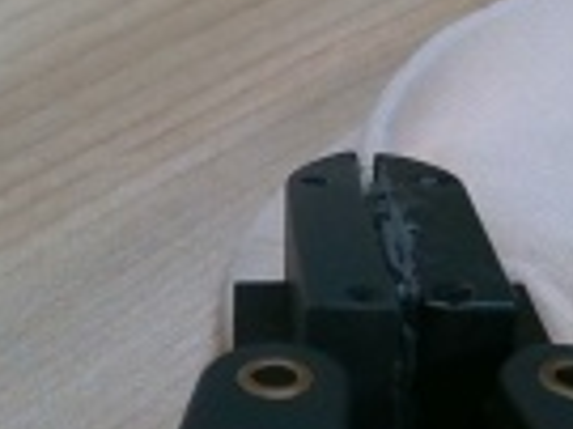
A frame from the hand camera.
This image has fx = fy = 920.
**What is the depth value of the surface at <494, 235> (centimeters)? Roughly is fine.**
11 centimeters.

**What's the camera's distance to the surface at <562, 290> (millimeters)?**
108 millimeters.

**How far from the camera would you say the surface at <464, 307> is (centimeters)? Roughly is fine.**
8 centimeters.

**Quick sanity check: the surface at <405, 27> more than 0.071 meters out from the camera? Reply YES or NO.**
YES.

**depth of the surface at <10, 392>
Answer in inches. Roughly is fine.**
5 inches.

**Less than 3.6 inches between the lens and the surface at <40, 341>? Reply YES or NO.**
NO.

